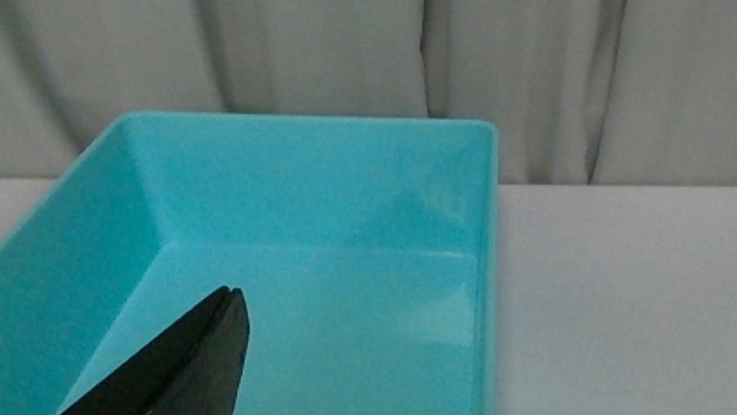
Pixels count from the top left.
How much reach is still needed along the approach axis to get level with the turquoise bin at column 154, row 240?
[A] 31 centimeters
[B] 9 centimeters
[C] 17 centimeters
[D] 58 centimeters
A
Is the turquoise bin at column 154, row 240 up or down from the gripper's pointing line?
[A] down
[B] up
A
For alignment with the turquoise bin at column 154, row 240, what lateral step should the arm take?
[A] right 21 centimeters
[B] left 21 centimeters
B
